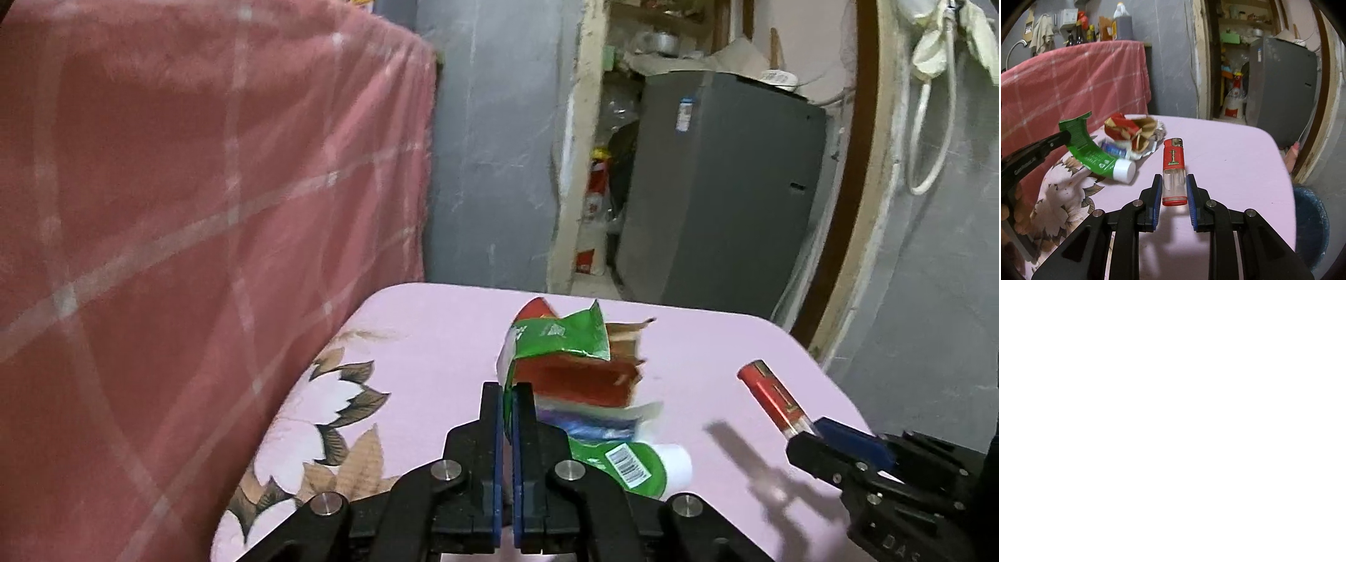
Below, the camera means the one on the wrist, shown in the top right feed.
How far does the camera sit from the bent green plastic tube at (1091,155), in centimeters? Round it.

Roughly 17 centimeters from the viewpoint.

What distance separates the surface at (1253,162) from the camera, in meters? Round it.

Somewhere near 0.18 meters.

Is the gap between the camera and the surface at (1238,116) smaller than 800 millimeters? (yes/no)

No.

